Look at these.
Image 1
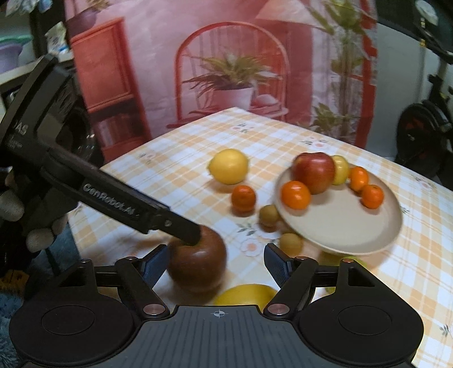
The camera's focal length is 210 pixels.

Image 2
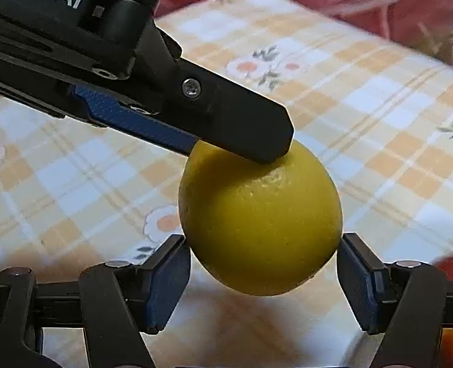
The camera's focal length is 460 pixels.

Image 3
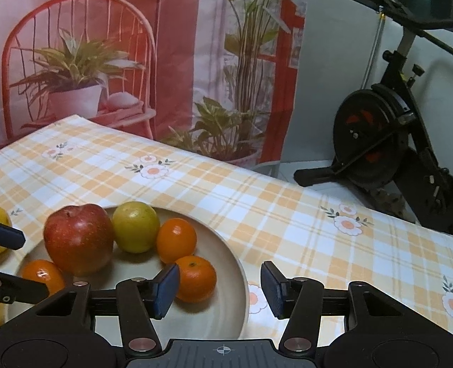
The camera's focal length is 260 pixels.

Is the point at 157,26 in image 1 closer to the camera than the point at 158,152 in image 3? No
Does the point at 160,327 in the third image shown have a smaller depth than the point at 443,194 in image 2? Yes
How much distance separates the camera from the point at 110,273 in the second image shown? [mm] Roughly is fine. About 95mm
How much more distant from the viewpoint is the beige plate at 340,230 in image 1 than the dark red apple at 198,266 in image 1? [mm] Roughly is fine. About 63mm
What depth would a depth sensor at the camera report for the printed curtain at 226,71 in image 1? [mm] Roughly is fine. About 625mm
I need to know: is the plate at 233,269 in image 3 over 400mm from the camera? No
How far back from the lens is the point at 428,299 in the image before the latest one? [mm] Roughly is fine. About 80mm
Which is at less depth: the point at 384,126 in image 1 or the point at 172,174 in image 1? The point at 172,174 in image 1
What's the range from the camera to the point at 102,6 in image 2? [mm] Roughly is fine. About 84mm
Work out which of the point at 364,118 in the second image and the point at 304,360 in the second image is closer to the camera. The point at 304,360 in the second image
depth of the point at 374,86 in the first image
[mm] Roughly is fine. About 679mm
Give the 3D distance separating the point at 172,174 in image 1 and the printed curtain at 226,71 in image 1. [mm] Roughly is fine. About 469mm
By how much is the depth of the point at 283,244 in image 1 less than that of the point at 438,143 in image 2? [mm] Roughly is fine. 80mm
